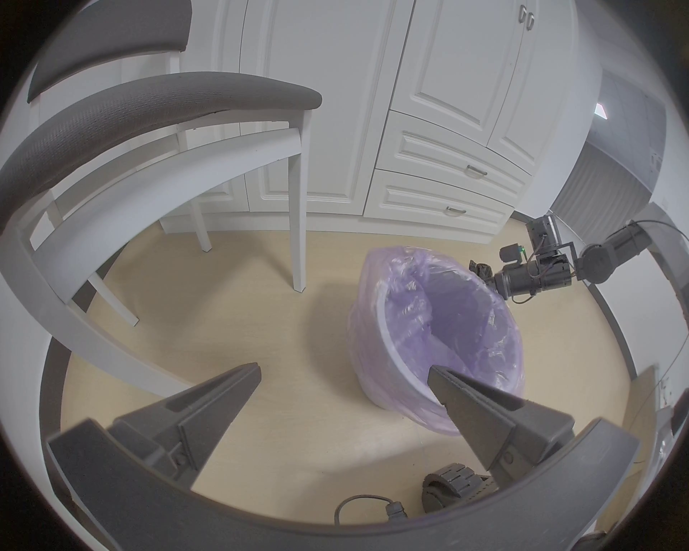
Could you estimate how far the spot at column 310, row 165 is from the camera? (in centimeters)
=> 50.2 cm
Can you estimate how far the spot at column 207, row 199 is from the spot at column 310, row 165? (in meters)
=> 0.363 m
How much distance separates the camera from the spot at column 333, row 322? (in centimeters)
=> 45.5 cm
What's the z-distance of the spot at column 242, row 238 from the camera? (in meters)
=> 0.613 m
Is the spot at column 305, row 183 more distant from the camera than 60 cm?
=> no
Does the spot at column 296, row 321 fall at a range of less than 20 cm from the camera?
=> no
